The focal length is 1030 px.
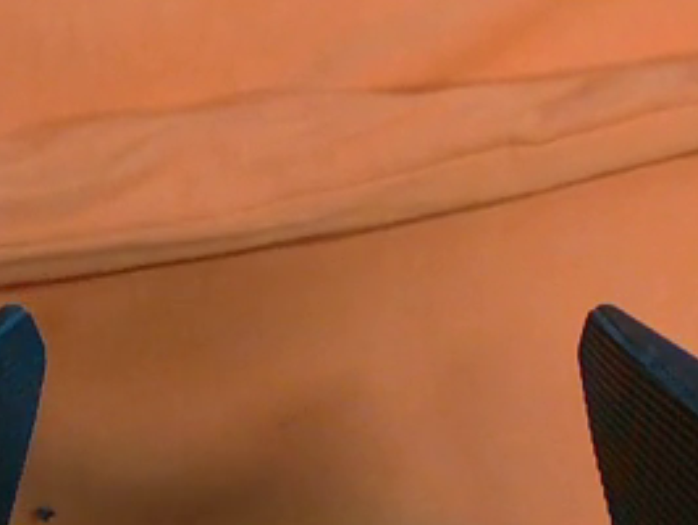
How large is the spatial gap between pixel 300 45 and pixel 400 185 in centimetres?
3.3

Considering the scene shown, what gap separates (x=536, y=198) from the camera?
0.211 m

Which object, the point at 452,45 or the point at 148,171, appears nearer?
the point at 148,171

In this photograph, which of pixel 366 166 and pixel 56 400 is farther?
pixel 366 166

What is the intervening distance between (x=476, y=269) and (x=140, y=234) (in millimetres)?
67

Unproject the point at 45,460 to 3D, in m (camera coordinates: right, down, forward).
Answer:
(-0.049, 0.032, 0.168)

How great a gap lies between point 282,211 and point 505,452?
0.065 metres

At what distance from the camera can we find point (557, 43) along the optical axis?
21.8cm

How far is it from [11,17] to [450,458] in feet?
0.369

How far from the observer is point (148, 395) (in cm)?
17.5

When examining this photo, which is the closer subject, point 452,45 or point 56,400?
point 56,400

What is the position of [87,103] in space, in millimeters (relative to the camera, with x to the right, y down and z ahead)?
(-45, -27, 176)

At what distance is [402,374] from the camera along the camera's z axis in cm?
19.5

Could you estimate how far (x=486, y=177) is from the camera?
0.207 metres

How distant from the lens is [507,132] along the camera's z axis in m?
0.210

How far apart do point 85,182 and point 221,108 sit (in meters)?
0.028

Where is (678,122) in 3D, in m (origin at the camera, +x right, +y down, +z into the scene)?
(0.073, -0.031, 0.228)

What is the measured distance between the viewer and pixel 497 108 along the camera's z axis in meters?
0.209

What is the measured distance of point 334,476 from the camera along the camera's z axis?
0.615 feet

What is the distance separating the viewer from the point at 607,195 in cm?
21.8

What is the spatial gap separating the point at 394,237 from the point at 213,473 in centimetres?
5.5
